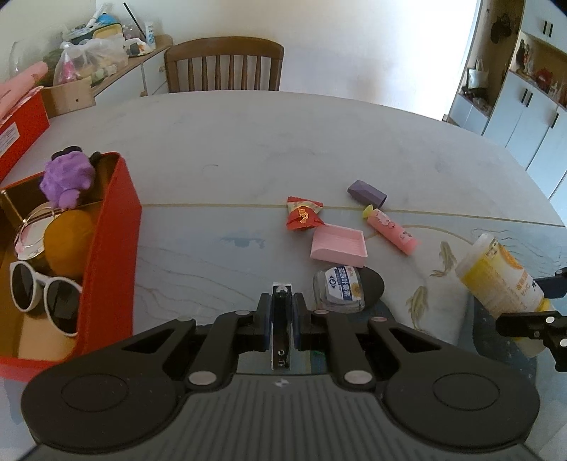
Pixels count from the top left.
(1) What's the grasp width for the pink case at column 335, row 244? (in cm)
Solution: It measures about 4.4 centimetres.
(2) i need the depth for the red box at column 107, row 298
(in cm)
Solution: That's 13.2 centimetres.
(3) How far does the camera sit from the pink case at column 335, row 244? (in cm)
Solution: It's about 21.2 centimetres away.
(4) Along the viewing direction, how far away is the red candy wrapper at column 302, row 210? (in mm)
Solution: Its depth is about 215 millimetres.
